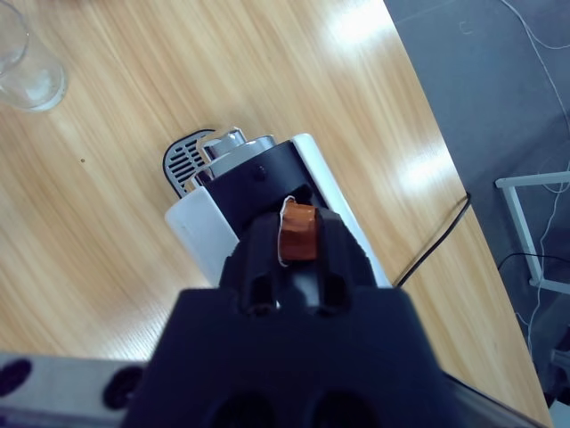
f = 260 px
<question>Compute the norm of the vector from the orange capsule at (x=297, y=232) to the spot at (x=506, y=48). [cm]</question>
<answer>220.9</answer>
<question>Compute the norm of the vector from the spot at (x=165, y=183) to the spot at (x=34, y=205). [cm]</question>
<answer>13.1</answer>
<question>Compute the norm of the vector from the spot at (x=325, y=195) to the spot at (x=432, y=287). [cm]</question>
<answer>39.1</answer>
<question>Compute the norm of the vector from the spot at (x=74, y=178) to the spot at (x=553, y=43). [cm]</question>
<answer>278.7</answer>
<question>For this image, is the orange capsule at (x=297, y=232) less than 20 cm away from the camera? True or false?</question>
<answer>True</answer>
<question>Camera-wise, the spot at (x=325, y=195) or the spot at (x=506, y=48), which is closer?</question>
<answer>spot at (x=325, y=195)</answer>
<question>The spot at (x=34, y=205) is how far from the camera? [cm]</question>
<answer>27.2</answer>
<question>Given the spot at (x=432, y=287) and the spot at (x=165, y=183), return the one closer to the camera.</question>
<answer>spot at (x=165, y=183)</answer>
